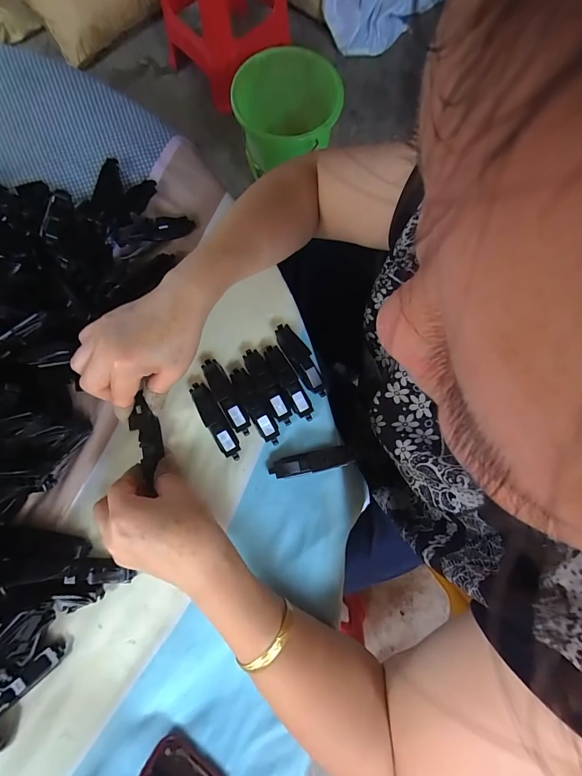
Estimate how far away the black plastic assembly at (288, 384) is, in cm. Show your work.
Edges: (267, 346), (310, 418)
Real span ≈ 8.1 cm
Apparent span = √((310 − 267)² + (418 − 346)²) = 84 px
Focal length ≈ 340 px
Distance from the camera = focal length × real span ÷ apparent span = 340 × 8.1 ÷ 84 = 32.8 cm
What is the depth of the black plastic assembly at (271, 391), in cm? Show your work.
Edges: (246, 350), (290, 423)
Real span ≈ 8.1 cm
Apparent span = √((290 − 246)² + (423 − 350)²) = 85 px
Distance from the camera = focal length × real span ÷ apparent span = 340 × 8.1 ÷ 85 = 32.4 cm
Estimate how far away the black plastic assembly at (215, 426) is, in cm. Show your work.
Edges: (194, 385), (236, 459)
Real span ≈ 8.0 cm
Apparent span = √((236 − 194)² + (459 − 385)²) = 85 px
Distance from the camera = focal length × real span ÷ apparent span = 340 × 8.0 ÷ 85 = 32.0 cm
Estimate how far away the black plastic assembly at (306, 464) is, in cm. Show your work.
Edges: (268, 473), (352, 452)
Real span ≈ 8.0 cm
Apparent span = √((352 − 268)² + (473 − 452)²) = 87 px
Distance from the camera = focal length × real span ÷ apparent span = 340 × 8.0 ÷ 87 = 31.3 cm
